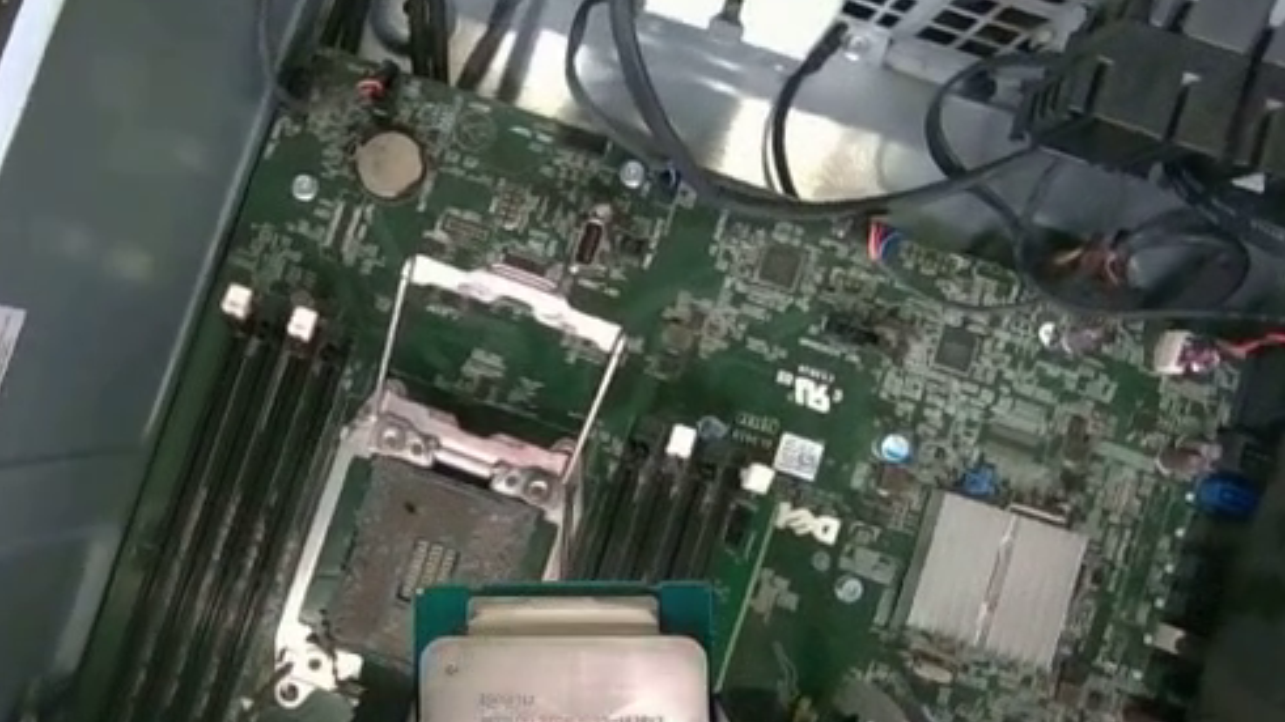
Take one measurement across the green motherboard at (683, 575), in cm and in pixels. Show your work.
Physical size ≈ 29.7 cm
Edge pixels: (171, 408), (1116, 718)
Apparent size = sqrt((1116 - 171)^2 + (718 - 408)^2) = 995 px
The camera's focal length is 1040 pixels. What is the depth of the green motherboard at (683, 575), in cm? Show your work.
Depth = focal length * physical size / apparent size = 1040 * 29.7 / 995 = 31.0 cm
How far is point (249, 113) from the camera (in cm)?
30.8
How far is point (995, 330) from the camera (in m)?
0.31
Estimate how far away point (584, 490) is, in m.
0.31
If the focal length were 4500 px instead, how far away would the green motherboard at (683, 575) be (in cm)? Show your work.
Depth = focal length * physical size / apparent size = 4500 * 29.7 / 995 = 134.3 cm
